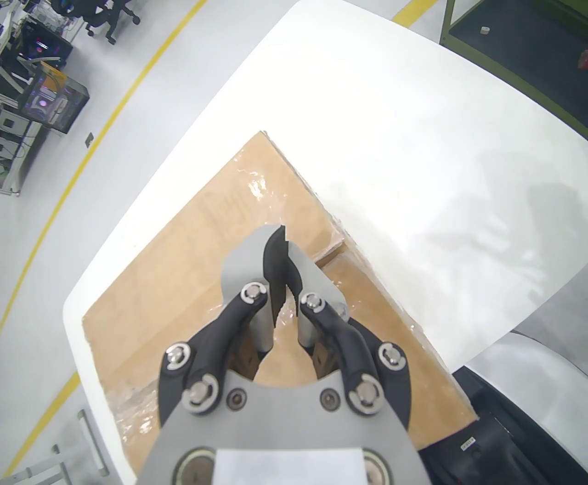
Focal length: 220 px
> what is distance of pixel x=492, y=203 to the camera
24.8 centimeters
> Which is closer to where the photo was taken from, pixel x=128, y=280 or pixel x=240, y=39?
Pixel x=128, y=280
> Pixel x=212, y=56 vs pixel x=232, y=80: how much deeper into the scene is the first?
95.4 centimeters
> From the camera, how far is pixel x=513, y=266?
23.3 centimeters
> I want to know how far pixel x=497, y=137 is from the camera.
25.0 centimeters
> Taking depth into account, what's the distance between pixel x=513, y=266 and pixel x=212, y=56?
185.2 centimeters
